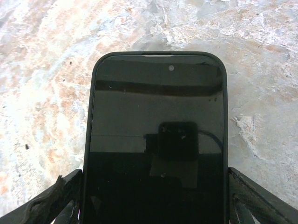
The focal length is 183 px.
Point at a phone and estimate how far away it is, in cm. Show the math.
Pixel: (155, 126)
Edge pixels: (86, 138), (227, 138)
Apparent span = 227 - 86 = 141 px
True span ≈ 7.2 cm
Distance = focal length · true span / apparent span = 183 · 7.2 / 141 = 9.3 cm
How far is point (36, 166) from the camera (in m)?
0.137
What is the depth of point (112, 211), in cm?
9.0
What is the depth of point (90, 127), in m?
0.096
